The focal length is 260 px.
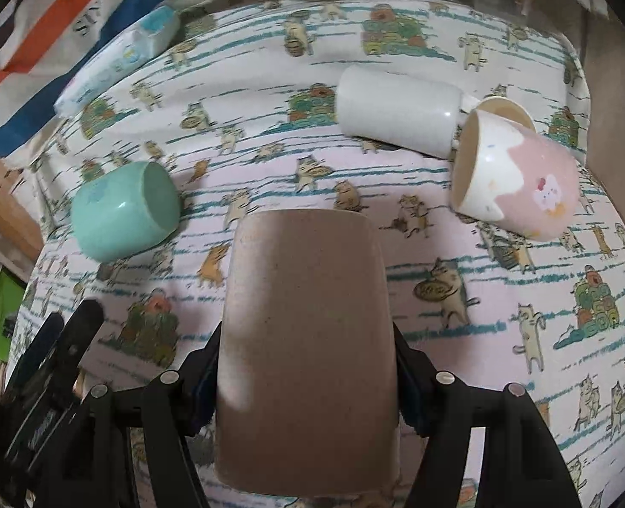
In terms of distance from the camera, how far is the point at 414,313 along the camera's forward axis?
157 millimetres

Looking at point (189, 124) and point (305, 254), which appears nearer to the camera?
point (305, 254)

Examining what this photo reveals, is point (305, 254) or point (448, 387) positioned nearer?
point (448, 387)

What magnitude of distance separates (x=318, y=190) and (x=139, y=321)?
200 millimetres

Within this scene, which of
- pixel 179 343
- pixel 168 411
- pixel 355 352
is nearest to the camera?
pixel 168 411

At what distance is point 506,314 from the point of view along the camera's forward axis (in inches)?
5.50

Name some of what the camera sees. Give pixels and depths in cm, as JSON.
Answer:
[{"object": "white cup", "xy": [397, 109], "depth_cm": 19.8}, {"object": "brown cup", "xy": [308, 336], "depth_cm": 7.9}, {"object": "pink-and-white cup", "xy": [516, 179], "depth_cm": 12.2}]

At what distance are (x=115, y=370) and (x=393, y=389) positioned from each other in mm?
230

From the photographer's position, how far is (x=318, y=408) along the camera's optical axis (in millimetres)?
68

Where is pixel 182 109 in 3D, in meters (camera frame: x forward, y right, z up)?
(0.262, -0.161, 0.182)

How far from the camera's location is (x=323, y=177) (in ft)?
0.787

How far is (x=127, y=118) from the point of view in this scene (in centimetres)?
25.3

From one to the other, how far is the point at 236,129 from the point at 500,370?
36.8 centimetres

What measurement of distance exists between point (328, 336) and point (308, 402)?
0.071ft

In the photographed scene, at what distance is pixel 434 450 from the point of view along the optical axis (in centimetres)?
4.5

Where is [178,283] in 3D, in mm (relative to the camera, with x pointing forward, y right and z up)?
(202, -114, -25)

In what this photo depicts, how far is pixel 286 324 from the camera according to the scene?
0.081 meters

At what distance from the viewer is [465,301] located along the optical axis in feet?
0.499
